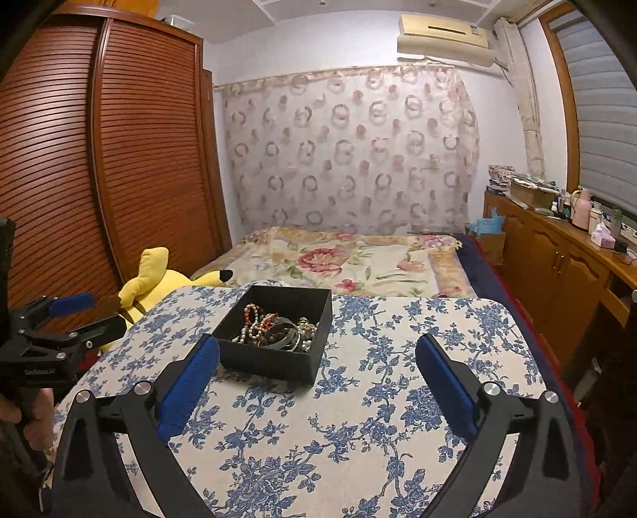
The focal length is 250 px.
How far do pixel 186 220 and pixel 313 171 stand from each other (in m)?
1.275

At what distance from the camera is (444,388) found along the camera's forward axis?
75 mm

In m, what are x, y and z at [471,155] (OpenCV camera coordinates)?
(1.331, -0.970, 1.639)

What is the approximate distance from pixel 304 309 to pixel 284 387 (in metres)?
0.127

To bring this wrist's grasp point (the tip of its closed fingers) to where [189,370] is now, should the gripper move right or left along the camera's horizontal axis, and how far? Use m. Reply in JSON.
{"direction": "left", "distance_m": 0.049}

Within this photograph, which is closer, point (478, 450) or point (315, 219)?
point (478, 450)

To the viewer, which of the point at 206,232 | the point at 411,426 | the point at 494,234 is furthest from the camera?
the point at 494,234

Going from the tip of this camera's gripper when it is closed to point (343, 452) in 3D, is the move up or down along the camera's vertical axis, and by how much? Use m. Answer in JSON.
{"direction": "down", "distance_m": 0.138}

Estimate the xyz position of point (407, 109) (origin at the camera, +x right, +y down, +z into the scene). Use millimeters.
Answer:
(750, -1329, 1632)

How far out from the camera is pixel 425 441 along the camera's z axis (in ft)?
0.590

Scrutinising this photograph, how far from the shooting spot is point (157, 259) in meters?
0.655

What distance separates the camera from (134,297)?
57.9cm

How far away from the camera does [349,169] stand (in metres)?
1.981

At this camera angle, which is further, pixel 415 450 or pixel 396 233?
pixel 396 233

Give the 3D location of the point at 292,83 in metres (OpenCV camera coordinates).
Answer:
(-0.219, -1.644, 1.711)

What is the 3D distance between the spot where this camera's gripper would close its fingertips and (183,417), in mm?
81

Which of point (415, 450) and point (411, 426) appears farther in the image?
point (411, 426)

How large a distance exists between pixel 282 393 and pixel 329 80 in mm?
2250

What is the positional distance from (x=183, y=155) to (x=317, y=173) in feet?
4.096

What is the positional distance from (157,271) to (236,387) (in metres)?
0.584

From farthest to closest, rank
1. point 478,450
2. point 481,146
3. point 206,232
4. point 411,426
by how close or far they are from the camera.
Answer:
point 481,146 → point 206,232 → point 411,426 → point 478,450

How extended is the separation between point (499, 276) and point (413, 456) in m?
1.081

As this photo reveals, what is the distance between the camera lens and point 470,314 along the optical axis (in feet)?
1.106

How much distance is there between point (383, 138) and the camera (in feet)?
5.911

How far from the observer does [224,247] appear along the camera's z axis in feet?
4.990

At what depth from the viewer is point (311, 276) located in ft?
3.564

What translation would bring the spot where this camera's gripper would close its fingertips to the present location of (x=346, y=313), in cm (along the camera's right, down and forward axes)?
(4.6, 3.4, 25.4)
